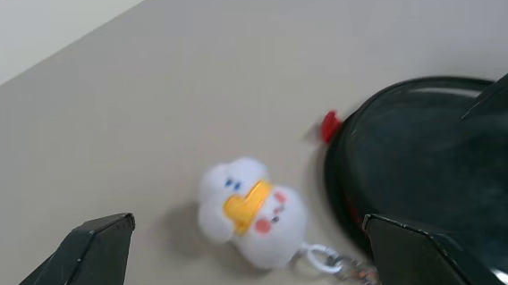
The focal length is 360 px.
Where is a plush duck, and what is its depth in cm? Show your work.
Location: (251, 211)
Edge pixels: (244, 255), (296, 192)
Size in pixels = √((296 − 244)² + (255 − 192)²) = 82 px
Actual size ≈ 4.5 cm
Distance = focal length × actual size ÷ size in pixels = 360 × 4.5 ÷ 82 = 19.8 cm
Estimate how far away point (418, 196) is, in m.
0.21
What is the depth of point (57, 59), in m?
0.33
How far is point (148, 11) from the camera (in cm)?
35.2
